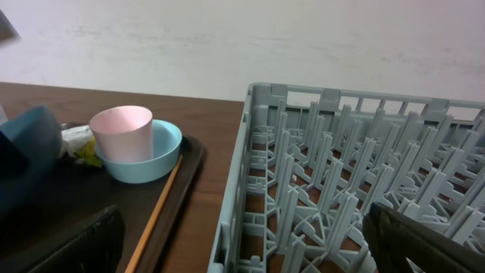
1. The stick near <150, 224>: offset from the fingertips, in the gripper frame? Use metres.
left by 0.104; down by 0.139; forward by 0.141
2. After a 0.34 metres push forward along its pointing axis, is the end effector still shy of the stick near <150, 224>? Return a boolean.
false
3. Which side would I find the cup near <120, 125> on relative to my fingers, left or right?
left
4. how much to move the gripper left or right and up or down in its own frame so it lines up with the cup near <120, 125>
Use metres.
left by 0.171; down by 0.060
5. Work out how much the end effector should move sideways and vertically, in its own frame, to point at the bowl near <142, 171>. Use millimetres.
left by 132; down by 108
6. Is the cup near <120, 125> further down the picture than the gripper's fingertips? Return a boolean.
false
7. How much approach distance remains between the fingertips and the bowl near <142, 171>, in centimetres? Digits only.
20.4
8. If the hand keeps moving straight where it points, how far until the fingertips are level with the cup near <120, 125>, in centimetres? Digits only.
24.7
